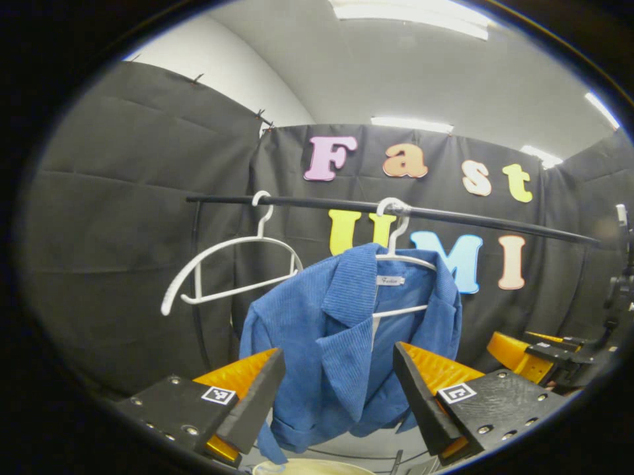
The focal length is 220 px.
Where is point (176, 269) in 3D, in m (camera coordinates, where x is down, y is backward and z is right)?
(0.166, -0.839, -0.683)

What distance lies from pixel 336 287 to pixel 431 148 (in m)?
1.182

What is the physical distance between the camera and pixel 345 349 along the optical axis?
238 millimetres

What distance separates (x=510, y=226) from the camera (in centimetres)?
23.6

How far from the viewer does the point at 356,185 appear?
1090 millimetres

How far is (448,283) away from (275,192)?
104.7 cm

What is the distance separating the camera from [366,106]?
8.192ft

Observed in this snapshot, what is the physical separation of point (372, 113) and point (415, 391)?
3514 millimetres

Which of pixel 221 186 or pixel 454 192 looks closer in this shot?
pixel 454 192

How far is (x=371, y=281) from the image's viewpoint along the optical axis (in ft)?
0.819

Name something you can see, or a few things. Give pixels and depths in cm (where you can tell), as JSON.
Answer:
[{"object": "white hanger", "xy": [392, 245]}, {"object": "black rail", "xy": [338, 204], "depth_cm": 35.6}, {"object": "blue jacket", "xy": [345, 343], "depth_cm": 23.8}, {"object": "laundry hamper", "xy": [312, 467]}]

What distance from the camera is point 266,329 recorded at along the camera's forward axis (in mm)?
243

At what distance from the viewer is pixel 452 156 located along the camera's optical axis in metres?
0.950

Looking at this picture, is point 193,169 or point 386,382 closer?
point 386,382

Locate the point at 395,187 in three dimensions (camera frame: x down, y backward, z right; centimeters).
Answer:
(-30.3, -102.8, 41.1)

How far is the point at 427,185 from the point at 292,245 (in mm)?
799

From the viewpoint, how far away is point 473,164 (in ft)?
2.940

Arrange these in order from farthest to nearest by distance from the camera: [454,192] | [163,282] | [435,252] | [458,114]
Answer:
1. [458,114]
2. [454,192]
3. [163,282]
4. [435,252]
